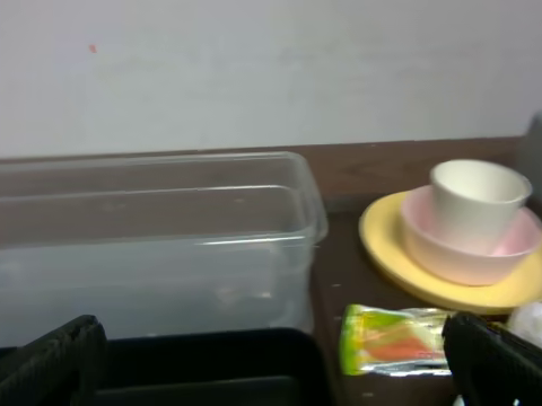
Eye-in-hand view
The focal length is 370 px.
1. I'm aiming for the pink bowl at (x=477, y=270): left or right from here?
right
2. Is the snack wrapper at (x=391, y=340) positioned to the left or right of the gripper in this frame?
right
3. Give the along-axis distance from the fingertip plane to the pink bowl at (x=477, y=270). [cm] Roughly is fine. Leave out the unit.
18
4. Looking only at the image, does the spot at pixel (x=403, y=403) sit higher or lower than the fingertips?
lower
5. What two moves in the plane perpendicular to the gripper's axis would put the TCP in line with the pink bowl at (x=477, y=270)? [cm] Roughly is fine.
right by 17; down by 11
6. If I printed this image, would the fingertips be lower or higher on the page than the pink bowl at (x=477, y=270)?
lower
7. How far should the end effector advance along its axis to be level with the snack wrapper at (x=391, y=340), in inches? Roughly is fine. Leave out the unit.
5
